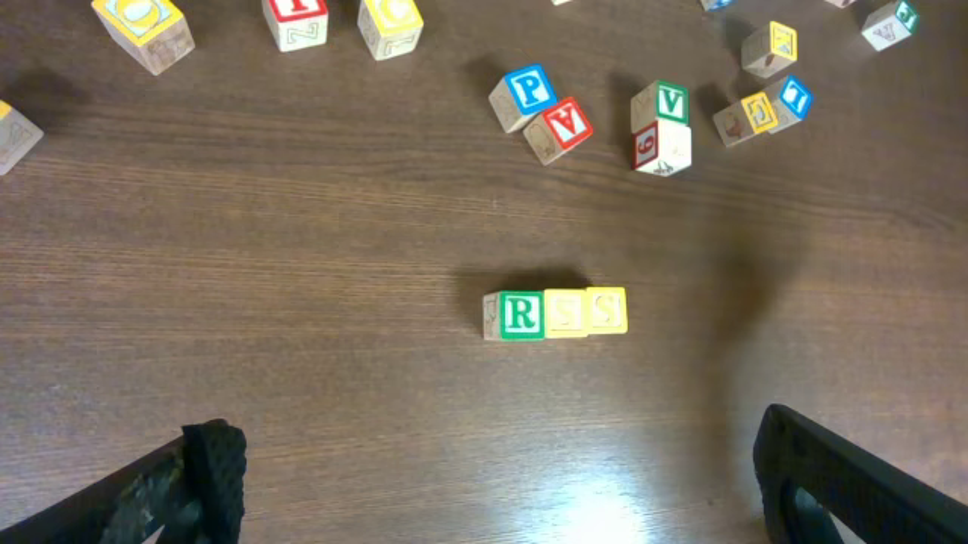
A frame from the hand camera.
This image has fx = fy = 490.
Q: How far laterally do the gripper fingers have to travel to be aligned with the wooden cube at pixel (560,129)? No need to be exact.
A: My estimate is 5 centimetres to the right.
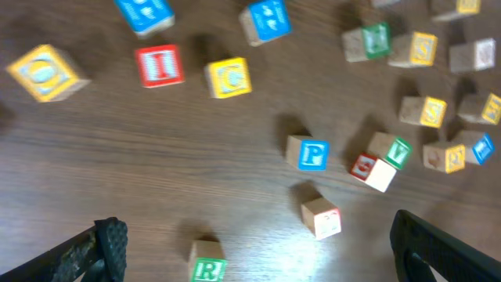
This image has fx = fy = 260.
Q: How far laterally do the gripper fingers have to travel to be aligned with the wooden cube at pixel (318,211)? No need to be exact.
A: My estimate is 8 centimetres to the right.
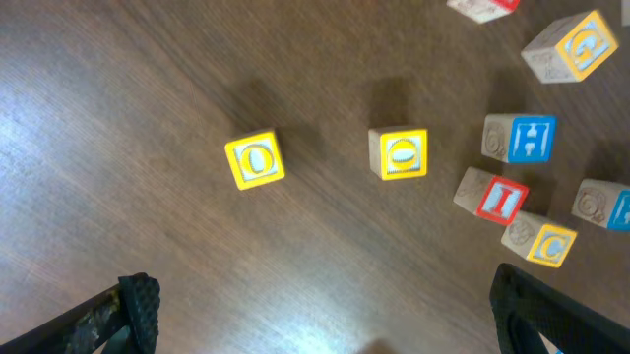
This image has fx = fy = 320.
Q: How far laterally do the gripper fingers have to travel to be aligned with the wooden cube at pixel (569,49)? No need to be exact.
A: My estimate is 16 centimetres to the right.
